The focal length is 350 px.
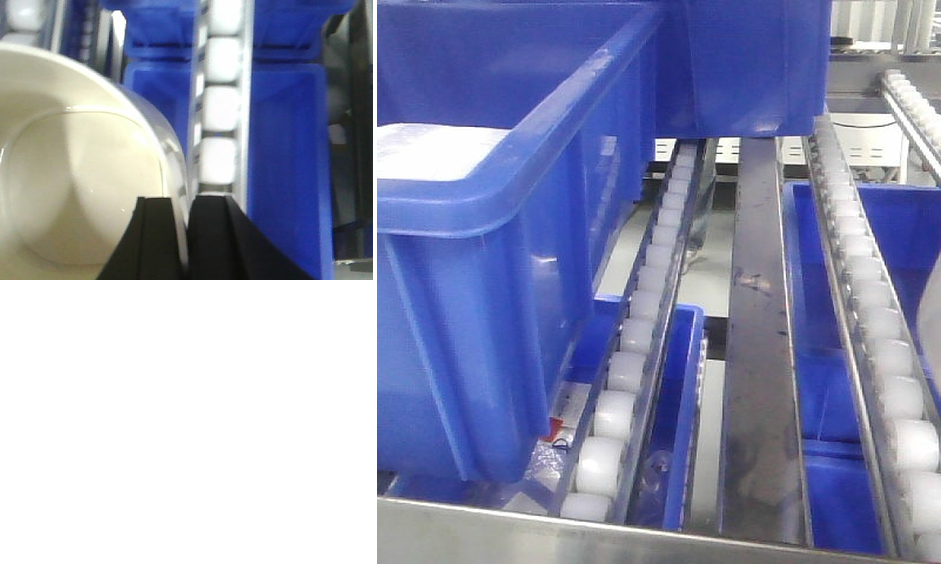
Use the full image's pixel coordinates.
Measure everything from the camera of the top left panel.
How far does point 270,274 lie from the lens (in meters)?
0.07

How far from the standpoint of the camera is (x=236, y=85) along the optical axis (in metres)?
0.24

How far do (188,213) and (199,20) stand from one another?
0.598 feet

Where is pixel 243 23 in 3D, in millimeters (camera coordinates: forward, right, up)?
(249, 41, 83)

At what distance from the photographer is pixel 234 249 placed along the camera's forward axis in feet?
0.28

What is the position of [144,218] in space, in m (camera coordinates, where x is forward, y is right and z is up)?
(0.095, -0.011, -0.021)

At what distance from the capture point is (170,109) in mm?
744

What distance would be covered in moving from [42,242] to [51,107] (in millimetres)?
67

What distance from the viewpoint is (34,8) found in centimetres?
24.6

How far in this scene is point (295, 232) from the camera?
2.179 feet

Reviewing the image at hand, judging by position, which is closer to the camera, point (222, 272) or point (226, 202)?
point (222, 272)

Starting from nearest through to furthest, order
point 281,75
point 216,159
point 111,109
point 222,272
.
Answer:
point 222,272 → point 111,109 → point 216,159 → point 281,75

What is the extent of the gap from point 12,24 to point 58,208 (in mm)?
142

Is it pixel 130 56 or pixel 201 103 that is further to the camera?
pixel 130 56

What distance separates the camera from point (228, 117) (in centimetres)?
23.7

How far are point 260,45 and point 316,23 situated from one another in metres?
0.11

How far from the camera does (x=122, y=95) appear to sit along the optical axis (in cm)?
11.6

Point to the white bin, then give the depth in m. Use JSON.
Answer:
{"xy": [64, 181], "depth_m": 0.178}
